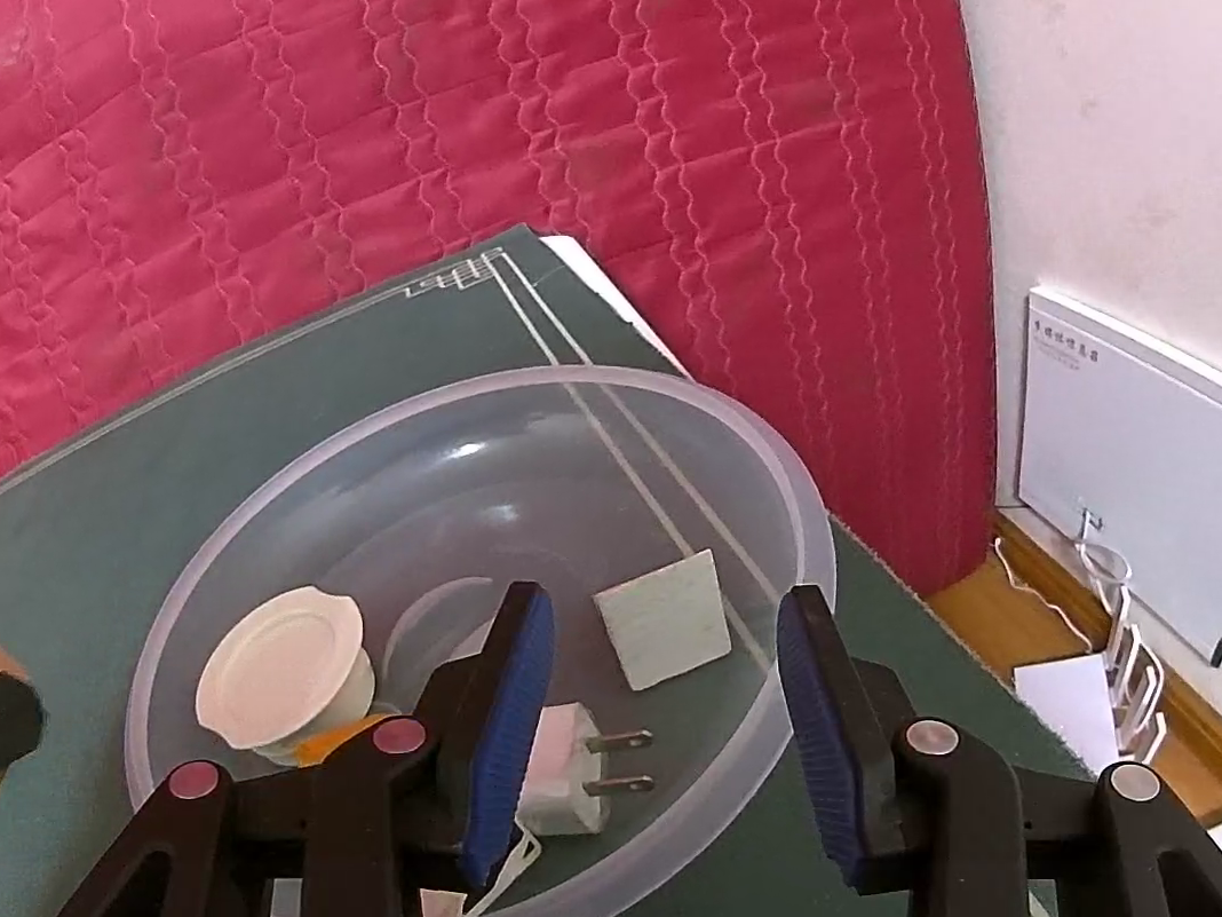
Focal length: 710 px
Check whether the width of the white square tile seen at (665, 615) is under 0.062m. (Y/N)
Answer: Y
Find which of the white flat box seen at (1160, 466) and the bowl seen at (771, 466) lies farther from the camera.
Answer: The white flat box is further away.
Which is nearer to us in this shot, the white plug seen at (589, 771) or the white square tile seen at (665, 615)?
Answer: The white plug is the nearer one.
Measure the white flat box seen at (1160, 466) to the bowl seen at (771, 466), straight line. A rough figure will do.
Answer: 66cm or so.
